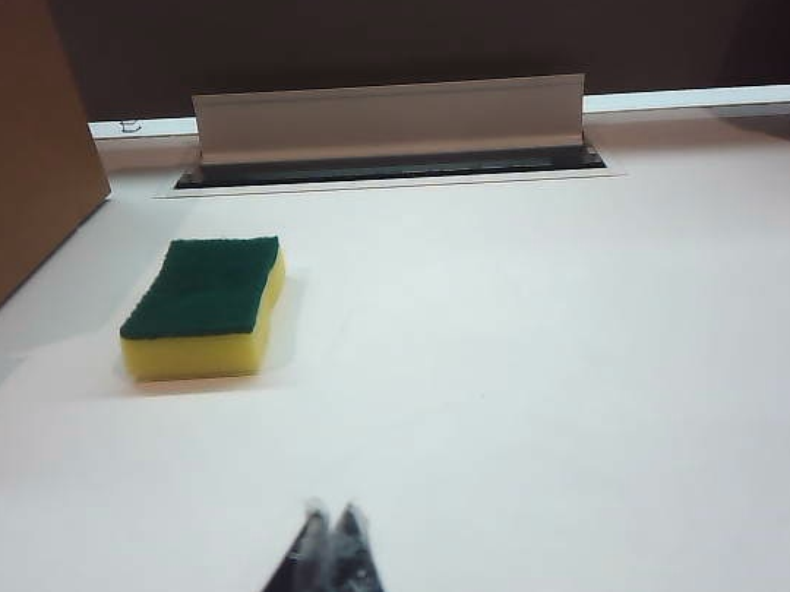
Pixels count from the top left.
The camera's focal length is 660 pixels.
<question>Swiping the sponge toward the gripper: right or left, from the camera's view?</question>
<answer>Right</answer>
<question>Gripper shoves the sponge sideways, camera view: which way does it go, right or left?</question>
<answer>Left</answer>
